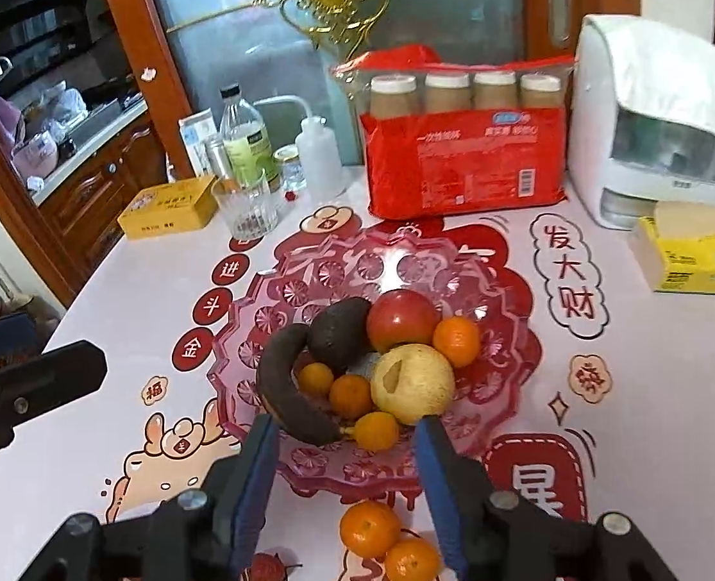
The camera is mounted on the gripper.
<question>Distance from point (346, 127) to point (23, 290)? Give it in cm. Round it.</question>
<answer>141cm</answer>
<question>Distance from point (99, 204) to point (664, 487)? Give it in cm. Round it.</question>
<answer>180cm</answer>
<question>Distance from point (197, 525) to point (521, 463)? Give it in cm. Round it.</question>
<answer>30cm</answer>
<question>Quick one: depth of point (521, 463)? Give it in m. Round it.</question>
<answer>0.29m</answer>
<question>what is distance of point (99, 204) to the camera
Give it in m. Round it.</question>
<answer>1.33m</answer>
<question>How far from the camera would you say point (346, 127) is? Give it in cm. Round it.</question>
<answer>67cm</answer>
